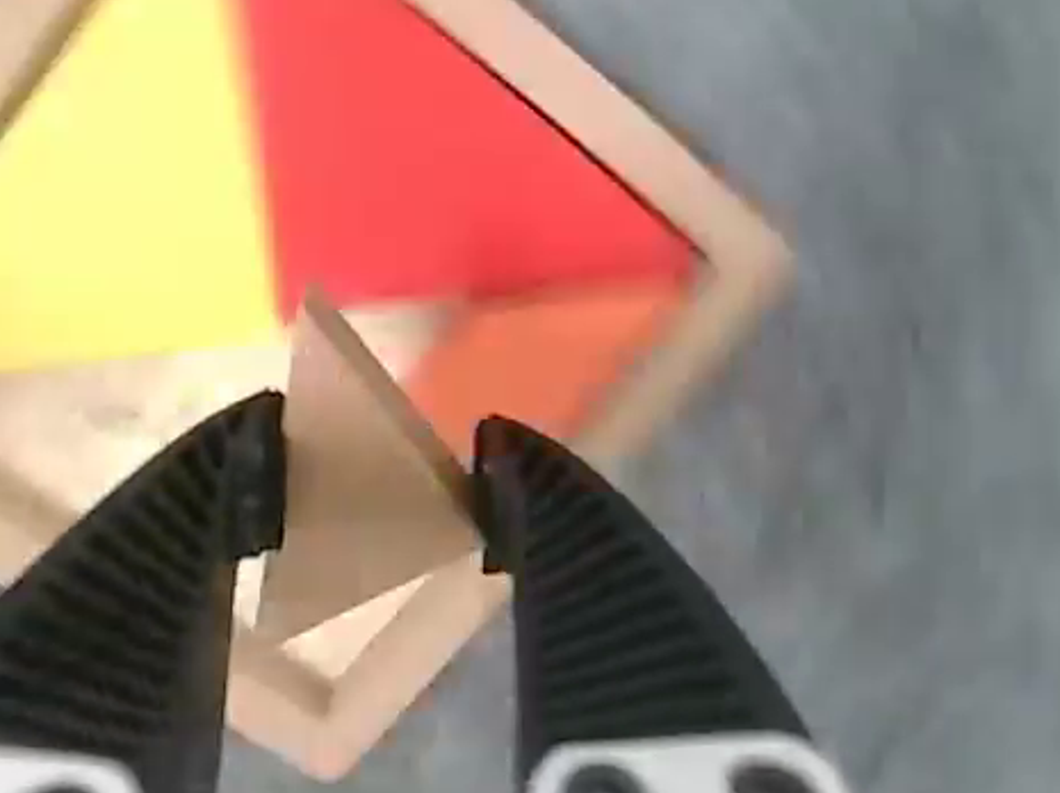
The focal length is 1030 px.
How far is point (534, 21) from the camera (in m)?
0.159
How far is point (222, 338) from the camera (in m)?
0.166
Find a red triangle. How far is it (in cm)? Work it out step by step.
Position in the image: (420, 183)
Opposite edges: (277, 280), (467, 52)
Span in pixels = sqrt((467 - 277)^2 + (280 - 52)^2) = 297 px
Actual span: about 4.7 cm
Distance = focal length * actual span / span in pixels = 1030 * 4.7 / 297 = 16.3 cm
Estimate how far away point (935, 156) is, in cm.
18.2
